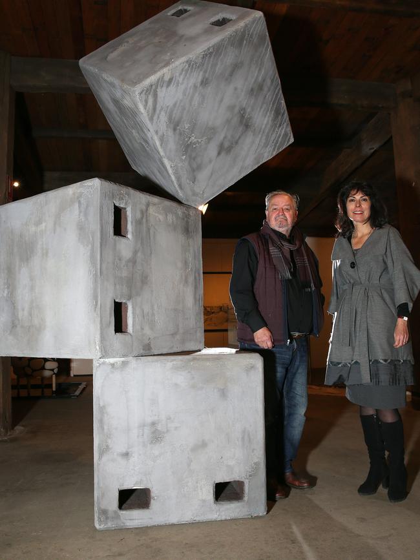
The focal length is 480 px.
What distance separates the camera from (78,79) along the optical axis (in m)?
3.95

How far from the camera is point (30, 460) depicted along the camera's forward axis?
9.37ft

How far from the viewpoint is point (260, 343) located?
211 cm

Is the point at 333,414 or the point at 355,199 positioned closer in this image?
the point at 355,199

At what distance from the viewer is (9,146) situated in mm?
3754

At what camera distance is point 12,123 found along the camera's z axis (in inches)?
152

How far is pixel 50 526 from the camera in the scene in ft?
6.09

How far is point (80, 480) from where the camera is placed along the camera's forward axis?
96.8 inches

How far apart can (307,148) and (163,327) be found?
177 inches

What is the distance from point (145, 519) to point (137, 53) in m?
1.83

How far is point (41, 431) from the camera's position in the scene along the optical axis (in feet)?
12.1

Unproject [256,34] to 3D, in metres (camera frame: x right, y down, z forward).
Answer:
(0.20, -1.02, 1.98)

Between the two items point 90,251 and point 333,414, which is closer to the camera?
point 90,251

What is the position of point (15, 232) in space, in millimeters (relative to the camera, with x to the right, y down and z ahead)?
(-853, -207, 2082)

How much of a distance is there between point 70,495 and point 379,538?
4.47ft

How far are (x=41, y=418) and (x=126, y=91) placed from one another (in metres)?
3.26

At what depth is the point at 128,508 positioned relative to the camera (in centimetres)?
183

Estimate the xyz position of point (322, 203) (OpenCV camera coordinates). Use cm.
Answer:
(173, -118, 728)

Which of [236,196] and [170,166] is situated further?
[236,196]

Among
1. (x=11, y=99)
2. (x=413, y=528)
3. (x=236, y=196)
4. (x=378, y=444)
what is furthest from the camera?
(x=236, y=196)

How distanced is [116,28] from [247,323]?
8.59 feet

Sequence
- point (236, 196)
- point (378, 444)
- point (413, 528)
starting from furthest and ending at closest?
1. point (236, 196)
2. point (378, 444)
3. point (413, 528)

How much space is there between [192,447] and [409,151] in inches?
138
